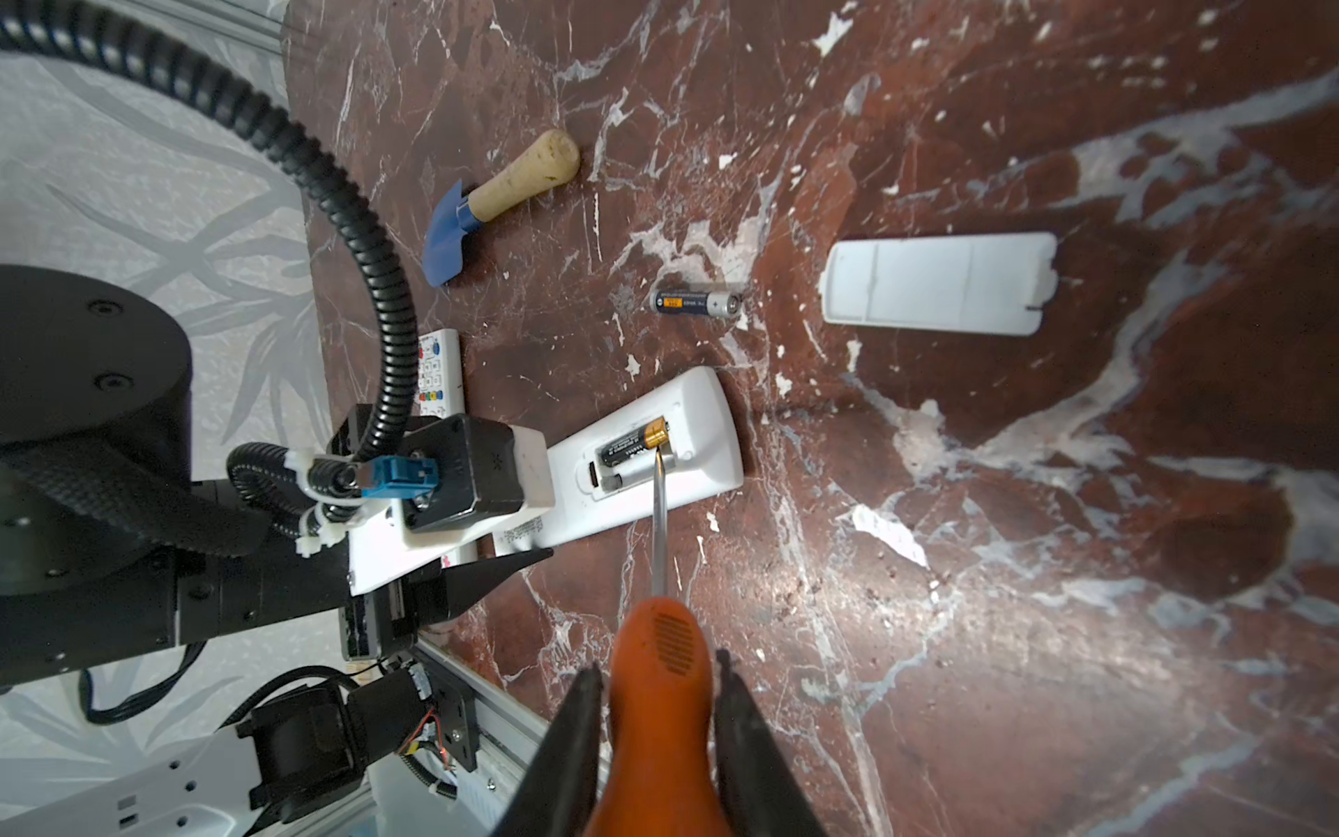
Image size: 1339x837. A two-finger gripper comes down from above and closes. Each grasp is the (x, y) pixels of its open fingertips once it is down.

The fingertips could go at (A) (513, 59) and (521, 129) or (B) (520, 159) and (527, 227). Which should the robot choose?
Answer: B

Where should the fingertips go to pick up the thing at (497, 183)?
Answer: [[519, 144], [526, 241]]

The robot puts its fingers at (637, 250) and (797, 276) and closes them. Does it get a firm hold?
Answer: No

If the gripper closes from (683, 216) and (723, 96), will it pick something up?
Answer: No

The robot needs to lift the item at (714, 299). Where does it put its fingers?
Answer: [[696, 342], [703, 263]]

